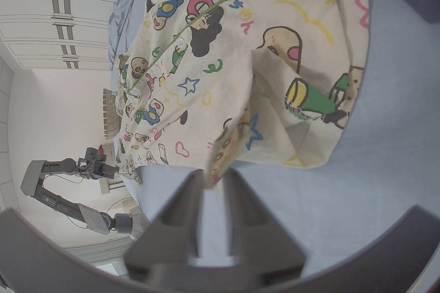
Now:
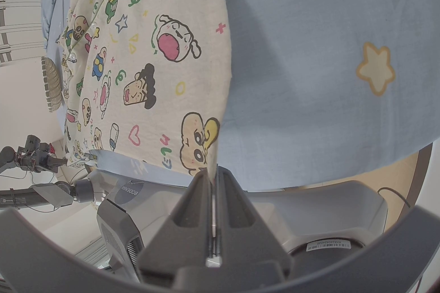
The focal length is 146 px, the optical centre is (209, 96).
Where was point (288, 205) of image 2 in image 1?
out of view
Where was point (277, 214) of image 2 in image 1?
out of view
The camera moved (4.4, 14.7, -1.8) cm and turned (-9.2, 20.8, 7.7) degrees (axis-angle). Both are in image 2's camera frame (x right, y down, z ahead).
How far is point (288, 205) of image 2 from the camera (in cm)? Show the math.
In image 1: out of view, so can't triangulate
Estimated depth ≈ 11.8 cm
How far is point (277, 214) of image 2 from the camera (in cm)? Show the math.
In image 1: out of view, so can't triangulate
Estimated depth ≈ 11.9 cm
